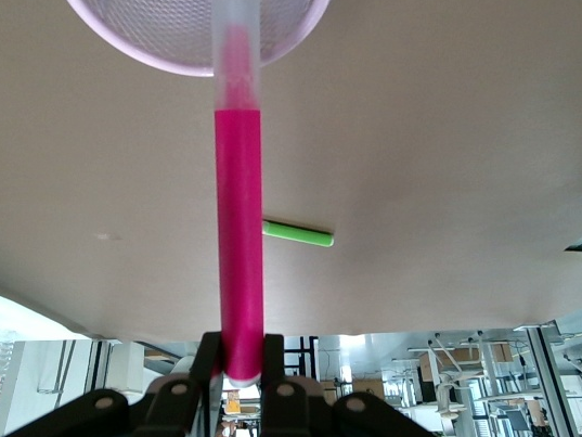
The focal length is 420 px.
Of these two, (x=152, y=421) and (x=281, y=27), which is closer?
(x=152, y=421)

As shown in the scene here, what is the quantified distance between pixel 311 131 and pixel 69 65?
0.610 feet

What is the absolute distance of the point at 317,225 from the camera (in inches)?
20.10

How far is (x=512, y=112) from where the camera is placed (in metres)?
0.338

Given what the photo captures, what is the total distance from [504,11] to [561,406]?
3.834 ft

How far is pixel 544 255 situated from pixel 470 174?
31.4 cm

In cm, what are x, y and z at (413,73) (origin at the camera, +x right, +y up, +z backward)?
(8.6, 10.3, -29.5)

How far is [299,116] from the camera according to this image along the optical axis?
33.2 cm

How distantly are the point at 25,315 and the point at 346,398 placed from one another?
3.065 feet

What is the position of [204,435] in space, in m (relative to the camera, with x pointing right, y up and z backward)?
(-0.027, -0.067, -0.129)

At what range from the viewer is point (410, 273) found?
0.690 m

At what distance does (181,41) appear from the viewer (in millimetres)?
161

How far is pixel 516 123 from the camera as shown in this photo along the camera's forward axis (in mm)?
352

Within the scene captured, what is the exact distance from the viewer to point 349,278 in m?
0.697

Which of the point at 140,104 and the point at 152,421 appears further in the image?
the point at 140,104

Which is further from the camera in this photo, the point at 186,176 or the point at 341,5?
the point at 186,176

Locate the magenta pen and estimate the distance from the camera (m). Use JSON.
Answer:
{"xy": [238, 232], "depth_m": 0.139}

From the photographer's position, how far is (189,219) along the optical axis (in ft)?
1.590
